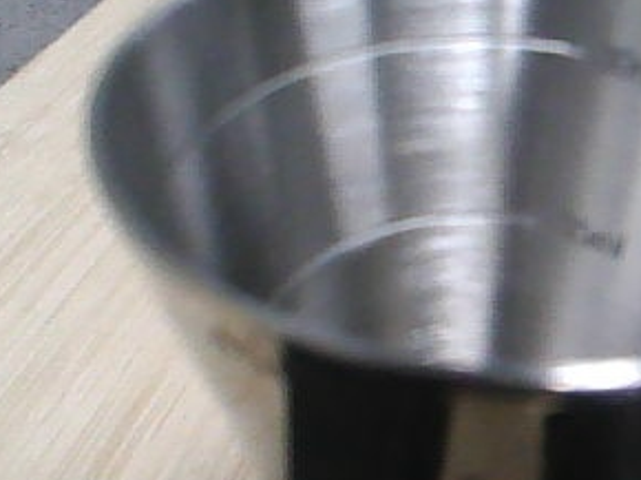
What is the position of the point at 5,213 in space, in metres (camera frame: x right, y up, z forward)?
(-0.065, 0.006, 0.240)

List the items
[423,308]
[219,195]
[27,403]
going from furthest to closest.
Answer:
[27,403], [423,308], [219,195]

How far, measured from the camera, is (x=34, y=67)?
0.285 meters

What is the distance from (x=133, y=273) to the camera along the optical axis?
22.7 cm

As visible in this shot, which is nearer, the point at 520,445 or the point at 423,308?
the point at 520,445

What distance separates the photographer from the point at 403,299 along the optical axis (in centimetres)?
10.5

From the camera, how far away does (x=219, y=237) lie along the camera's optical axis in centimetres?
8.6

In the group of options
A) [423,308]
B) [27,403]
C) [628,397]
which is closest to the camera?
[628,397]

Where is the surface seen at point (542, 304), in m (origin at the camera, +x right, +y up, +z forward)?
(0.021, -0.006, 0.104)

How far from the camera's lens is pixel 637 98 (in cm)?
9.1

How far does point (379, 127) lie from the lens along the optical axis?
96mm

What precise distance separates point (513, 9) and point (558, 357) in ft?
0.113

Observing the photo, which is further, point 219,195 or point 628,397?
point 219,195

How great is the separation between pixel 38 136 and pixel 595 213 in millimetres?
188

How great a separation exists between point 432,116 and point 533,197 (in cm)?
1.3

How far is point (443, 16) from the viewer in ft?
0.301

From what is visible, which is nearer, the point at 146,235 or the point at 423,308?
the point at 146,235

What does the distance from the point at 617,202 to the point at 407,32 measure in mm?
25

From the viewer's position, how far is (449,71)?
94mm

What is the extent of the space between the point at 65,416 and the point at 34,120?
3.64 inches

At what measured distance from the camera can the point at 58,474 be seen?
18.9cm

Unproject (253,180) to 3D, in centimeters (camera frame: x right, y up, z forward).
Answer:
(-0.5, 0.5, 8.9)
